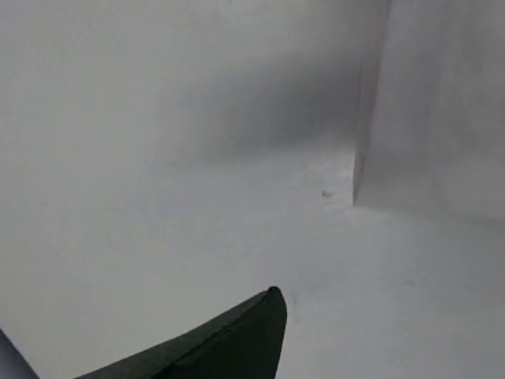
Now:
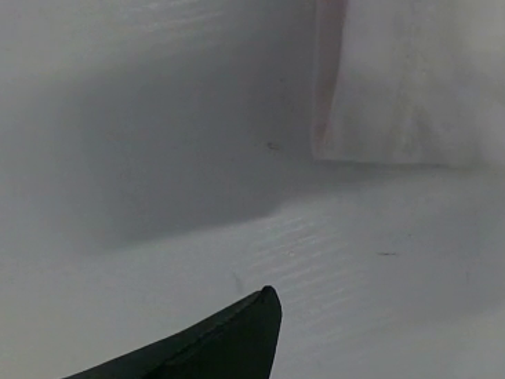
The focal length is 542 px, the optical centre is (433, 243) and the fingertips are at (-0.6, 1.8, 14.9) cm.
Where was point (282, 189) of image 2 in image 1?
[328, 228]
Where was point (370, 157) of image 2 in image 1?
[397, 201]
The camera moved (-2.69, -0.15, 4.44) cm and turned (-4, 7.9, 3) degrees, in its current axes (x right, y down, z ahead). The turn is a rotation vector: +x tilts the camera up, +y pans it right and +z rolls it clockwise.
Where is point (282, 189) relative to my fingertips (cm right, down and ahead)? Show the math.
Same point in image 1: (328, 228)
Lens distortion: small
Corrected for the turn = (328, 228) rotated by (4, -7.9, -3) degrees = (246, 196)
Disparity in x = 246 - 282 = -36 px
Pixels from centre = 246 - 433 = -187 px
Depth = (focal length * move right - pixels from centre * move ahead) / disparity = (542 * (-2.69) - (-187) * 4.44) / (-36) = (-1457.98 - (-830.28)) / (-36) = -627.7 / (-36) = 17.4 cm
Right of the camera = (x - centre x) * depth / focal length = (282 - 433) * 17.4 / 542 = -4.8 cm
Down from the camera = (y - centre y) * depth / focal length = (189 - 243) * 17.4 / 542 = -1.7 cm
Offset = (right, down, depth) - fingertips = (-4.8, -1.7, 17.4) - (-0.6, 1.8, 14.9) = (-4.2, -3.5, 2.5) cm
Between the fingers? no
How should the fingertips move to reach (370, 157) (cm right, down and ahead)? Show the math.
Same point in image 1: (397, 201)
Lens distortion: small
Corrected for the turn = (397, 201) rotated by (4, -7.9, -3) degrees = (317, 165)
Disparity in x = 317 - 370 = -53 px
Pixels from centre = 317 - 433 = -116 px
Depth = (focal length * move right - pixels from centre * move ahead) / disparity = (542 * (-2.69) - (-116) * 4.44) / (-53) = (-1457.98 - (-515.04)) / (-53) = -942.94 / (-53) = 17.8 cm
Right of the camera = (x - centre x) * depth / focal length = (370 - 433) * 17.8 / 542 = -2.1 cm
Down from the camera = (y - centre y) * depth / focal length = (157 - 243) * 17.8 / 542 = -2.8 cm
Offset = (right, down, depth) - fingertips = (-2.1, -2.8, 17.8) - (-0.6, 1.8, 14.9) = (-1.5, -4.6, 2.9) cm
Between the fingers? no
